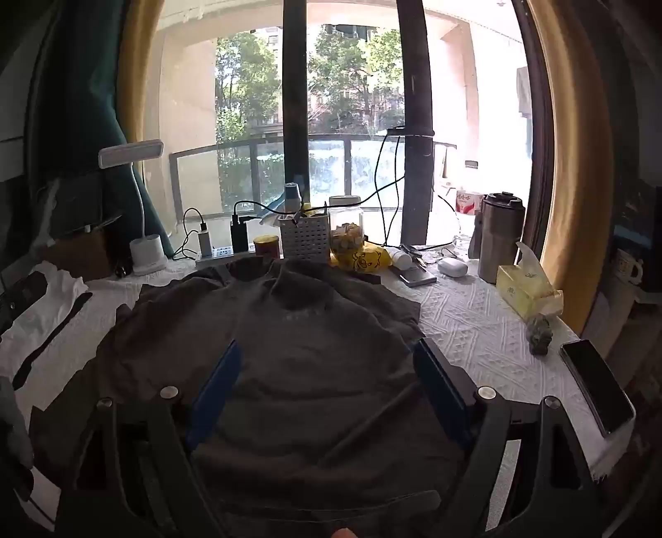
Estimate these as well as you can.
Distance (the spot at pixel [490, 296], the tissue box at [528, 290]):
89 millimetres
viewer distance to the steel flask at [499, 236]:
384 millimetres
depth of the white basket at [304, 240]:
493 millimetres
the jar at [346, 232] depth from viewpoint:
507 millimetres
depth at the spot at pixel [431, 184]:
613 millimetres
